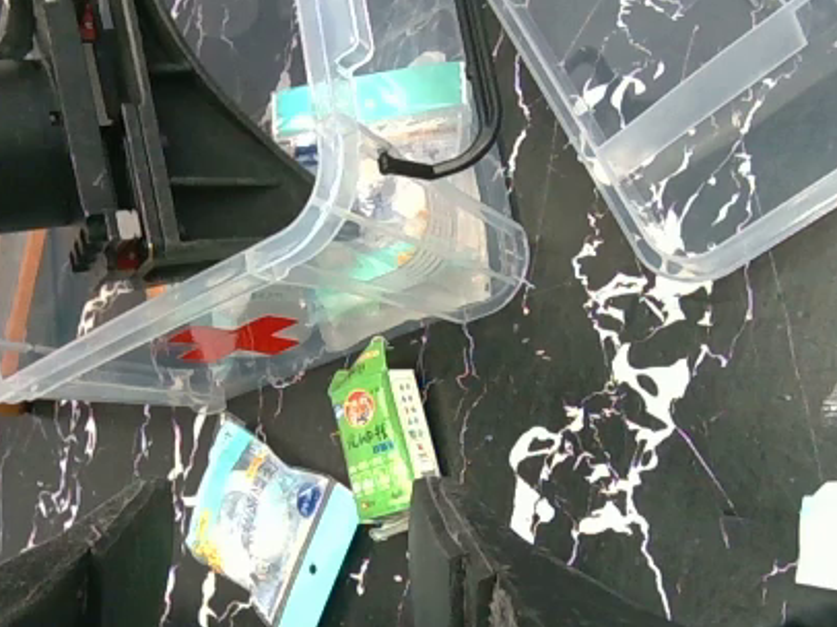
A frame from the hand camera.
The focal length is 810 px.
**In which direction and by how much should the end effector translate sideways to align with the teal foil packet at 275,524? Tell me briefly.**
Probably 0.017 meters to the left.

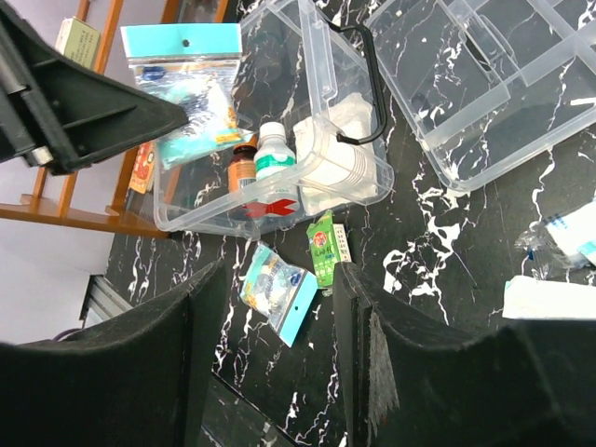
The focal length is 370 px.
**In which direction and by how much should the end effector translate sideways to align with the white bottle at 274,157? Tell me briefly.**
Probably 0.014 meters to the left.

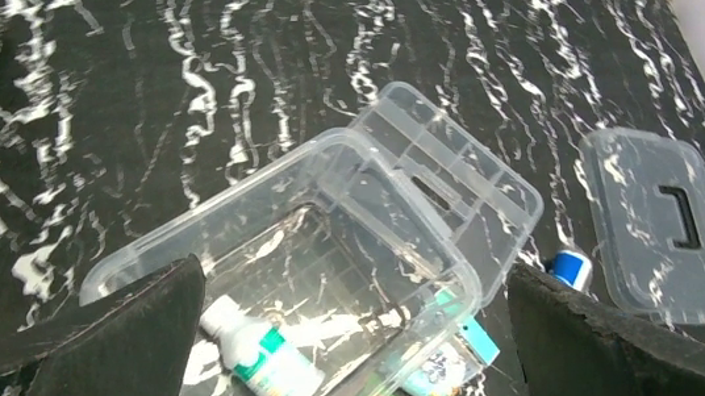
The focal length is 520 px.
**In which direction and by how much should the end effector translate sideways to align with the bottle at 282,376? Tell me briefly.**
Probably 0.053 meters to the left.

